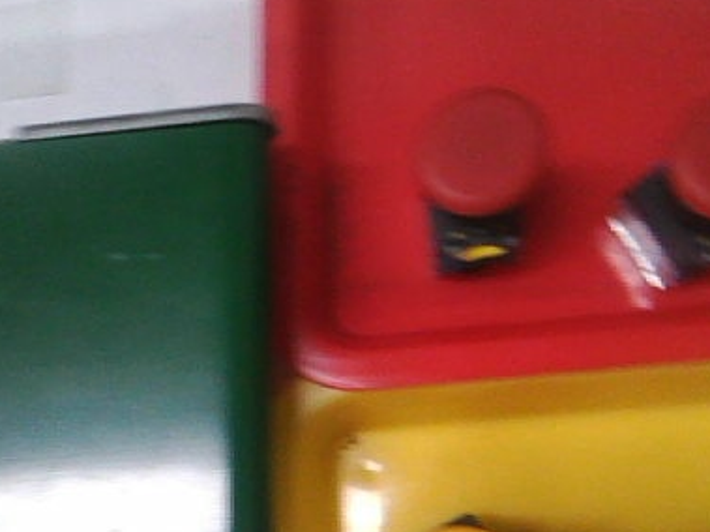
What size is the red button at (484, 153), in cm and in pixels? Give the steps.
Real size ≈ 3.5 cm
Edges: (418, 153), (544, 153)
Apparent size = 544 − 418 = 126 px
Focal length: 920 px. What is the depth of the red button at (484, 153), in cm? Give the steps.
Depth = focal length × real size / apparent size = 920 × 3.5 / 126 = 25.6 cm
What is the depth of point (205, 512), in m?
0.264
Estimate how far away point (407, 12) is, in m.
0.351
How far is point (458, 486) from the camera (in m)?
0.321
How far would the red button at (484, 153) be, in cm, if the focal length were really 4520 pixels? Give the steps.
Depth = focal length × real size / apparent size = 4520 × 3.5 / 126 = 125.6 cm
